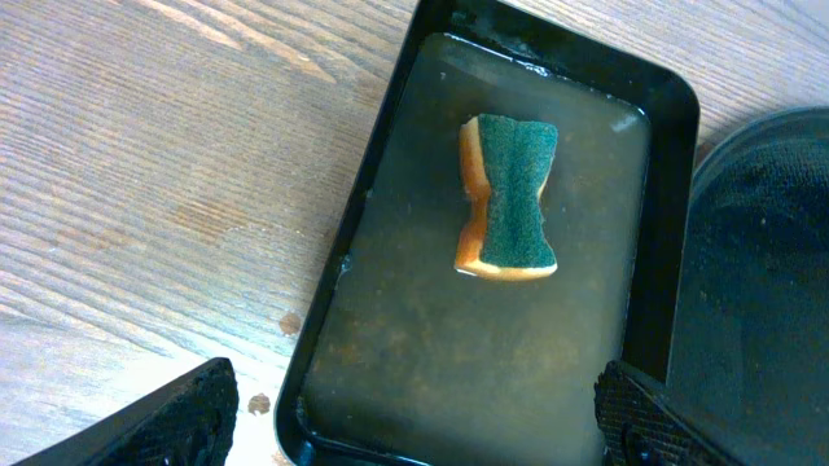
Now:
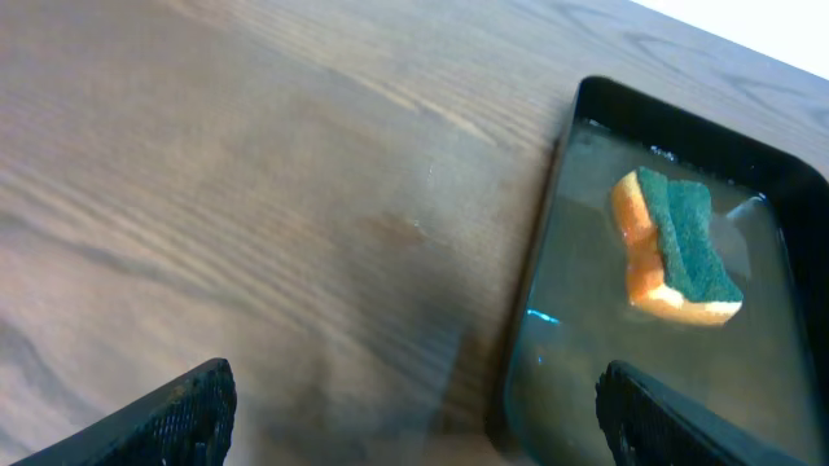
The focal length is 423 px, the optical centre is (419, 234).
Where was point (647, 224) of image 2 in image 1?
[482, 182]
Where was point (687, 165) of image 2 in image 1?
[562, 79]
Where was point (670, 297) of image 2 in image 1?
[486, 268]
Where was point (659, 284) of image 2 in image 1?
[476, 257]
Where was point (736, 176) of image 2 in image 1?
[614, 91]
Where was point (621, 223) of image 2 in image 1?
[463, 175]
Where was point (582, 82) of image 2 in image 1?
out of view
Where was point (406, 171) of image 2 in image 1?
[224, 139]
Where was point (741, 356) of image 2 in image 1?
[561, 300]
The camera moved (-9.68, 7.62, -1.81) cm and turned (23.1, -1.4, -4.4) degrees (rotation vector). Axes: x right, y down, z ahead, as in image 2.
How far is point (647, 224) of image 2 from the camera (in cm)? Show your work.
In image 1: (482, 182)
Lens distortion: small
Corrected for the turn = (482, 182) rotated by (-23.1, 1.4, 4.4) degrees = (492, 362)
Shift in x = 492 - 647 = -155 px
Pixels from centre = 492 - 419 = 73 px
Depth = (focal length · move right - pixels from centre · move ahead) / shift = (423 · (-9.68) - 73 · (-1.81)) / (-155) = (-4094.64 - (-132.13)) / (-155) = -3962.51 / (-155) = 25.6 cm
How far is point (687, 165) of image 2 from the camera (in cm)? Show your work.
In image 1: (562, 79)
Lens distortion: small
Corrected for the turn = (562, 79) rotated by (-23.1, 1.4, 4.4) degrees = (570, 266)
Shift in x = 570 - 687 = -117 px
Pixels from centre = 570 - 419 = 151 px
Depth = (focal length · move right - pixels from centre · move ahead) / shift = (423 · (-9.68) - 151 · (-1.81)) / (-117) = (-4094.64 - (-273.31)) / (-117) = -3821.33 / (-117) = 32.7 cm
